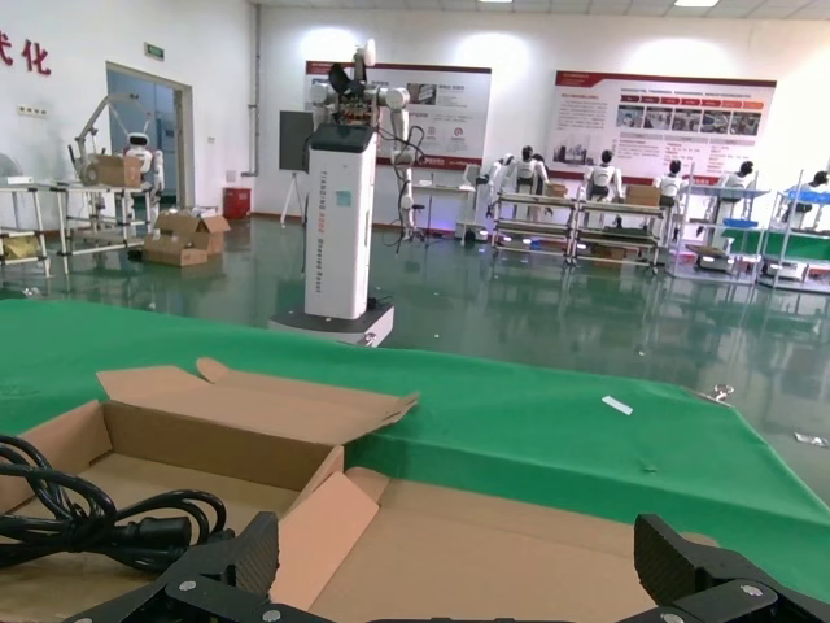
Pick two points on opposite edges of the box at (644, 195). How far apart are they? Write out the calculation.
Physical span: about 34.7 cm
Edge pixels: (627, 194), (659, 197)
Span in pixels = sqrt((659 - 627)^2 + (197 - 194)^2) = 32 px
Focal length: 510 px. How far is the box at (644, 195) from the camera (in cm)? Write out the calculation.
Distance = focal length * physical span / span in pixels = 510 * 34.7 / 32 = 553.0 cm
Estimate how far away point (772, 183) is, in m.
5.807
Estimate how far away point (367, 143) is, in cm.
241.0
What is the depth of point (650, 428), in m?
0.613
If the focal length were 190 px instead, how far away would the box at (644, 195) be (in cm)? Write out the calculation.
Distance = focal length * physical span / span in pixels = 190 * 34.7 / 32 = 206.0 cm
